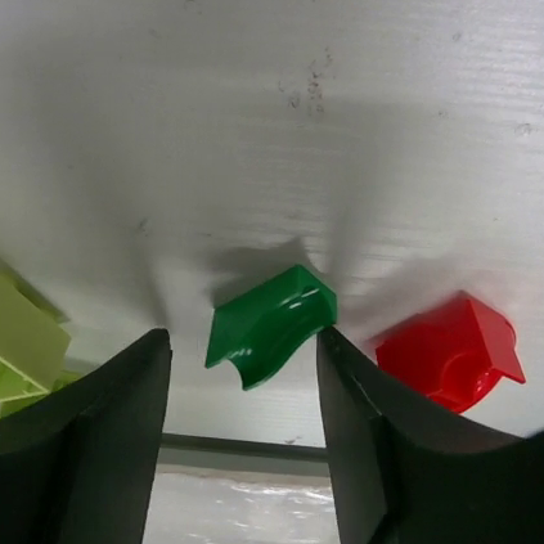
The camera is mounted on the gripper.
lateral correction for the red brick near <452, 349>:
Right.
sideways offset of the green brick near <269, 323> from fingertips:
Right 0.7 cm.
